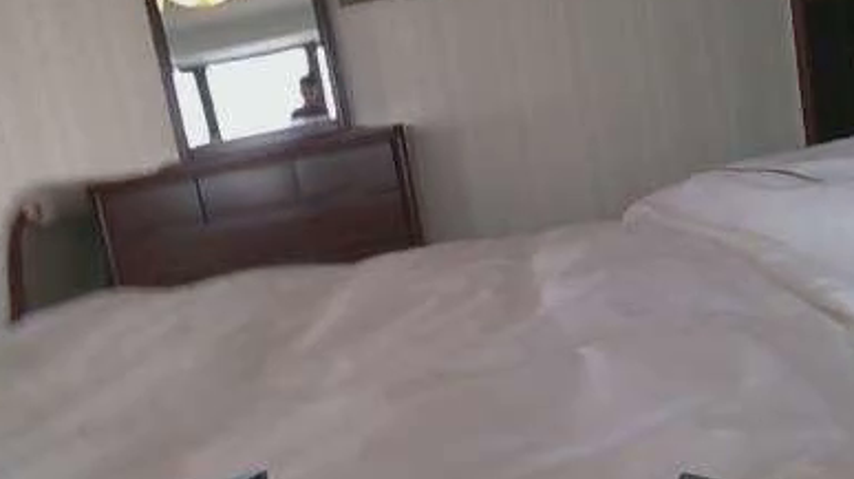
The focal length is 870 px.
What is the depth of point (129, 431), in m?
0.71
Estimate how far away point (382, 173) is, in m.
3.05
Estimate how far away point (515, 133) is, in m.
3.50
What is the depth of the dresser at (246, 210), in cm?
315.2
